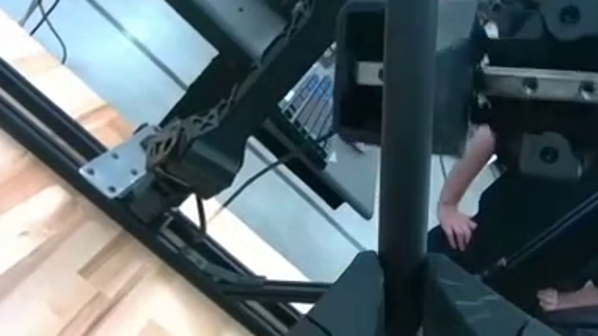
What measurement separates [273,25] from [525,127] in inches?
38.06

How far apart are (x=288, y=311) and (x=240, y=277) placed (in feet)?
0.313

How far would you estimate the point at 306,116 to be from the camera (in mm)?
1019

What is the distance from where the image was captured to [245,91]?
0.538m

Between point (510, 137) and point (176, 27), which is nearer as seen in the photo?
point (510, 137)

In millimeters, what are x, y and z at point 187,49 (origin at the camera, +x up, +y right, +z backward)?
(709, -658, -3173)

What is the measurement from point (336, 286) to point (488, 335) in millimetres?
28

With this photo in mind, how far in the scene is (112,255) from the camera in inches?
22.92

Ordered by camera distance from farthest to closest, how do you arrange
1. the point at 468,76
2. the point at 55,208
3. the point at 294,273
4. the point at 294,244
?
the point at 294,244
the point at 294,273
the point at 55,208
the point at 468,76

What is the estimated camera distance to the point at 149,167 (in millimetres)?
584

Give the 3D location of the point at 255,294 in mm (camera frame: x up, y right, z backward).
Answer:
(-155, -52, -625)

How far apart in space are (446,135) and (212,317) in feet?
1.680

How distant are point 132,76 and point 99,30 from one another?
0.983 ft

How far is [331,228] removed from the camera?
271.8 centimetres

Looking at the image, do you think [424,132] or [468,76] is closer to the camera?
[424,132]

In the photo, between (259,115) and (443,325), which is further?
(259,115)

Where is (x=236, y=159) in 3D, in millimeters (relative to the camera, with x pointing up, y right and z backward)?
(9, -68, -579)

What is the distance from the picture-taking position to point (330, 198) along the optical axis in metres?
1.014

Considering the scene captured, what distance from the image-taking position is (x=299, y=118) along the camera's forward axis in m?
0.985

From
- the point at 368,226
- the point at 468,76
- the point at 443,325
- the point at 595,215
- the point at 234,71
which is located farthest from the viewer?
the point at 368,226

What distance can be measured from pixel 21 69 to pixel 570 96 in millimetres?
679

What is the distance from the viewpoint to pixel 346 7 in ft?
0.701

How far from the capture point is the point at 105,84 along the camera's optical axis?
235.8cm
